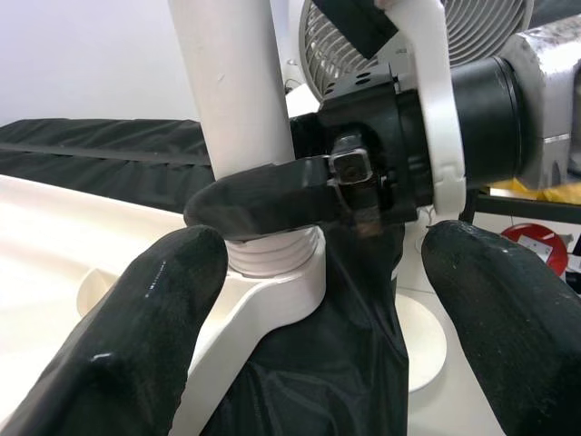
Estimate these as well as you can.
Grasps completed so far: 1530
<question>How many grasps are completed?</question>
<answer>1530 grasps</answer>
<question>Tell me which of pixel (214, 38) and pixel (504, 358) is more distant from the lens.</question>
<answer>pixel (214, 38)</answer>
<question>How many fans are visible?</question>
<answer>There is one fan visible.</answer>
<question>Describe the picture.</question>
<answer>A black robotic gripper reaches around a white tube standing in a white ring-shaped holder, with black sheeting and a fan behind it.</answer>
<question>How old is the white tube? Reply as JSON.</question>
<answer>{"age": null, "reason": "can't tell from the photo"}</answer>
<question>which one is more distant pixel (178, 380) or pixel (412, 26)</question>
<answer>pixel (412, 26)</answer>
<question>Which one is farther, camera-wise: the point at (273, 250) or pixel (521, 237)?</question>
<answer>pixel (521, 237)</answer>
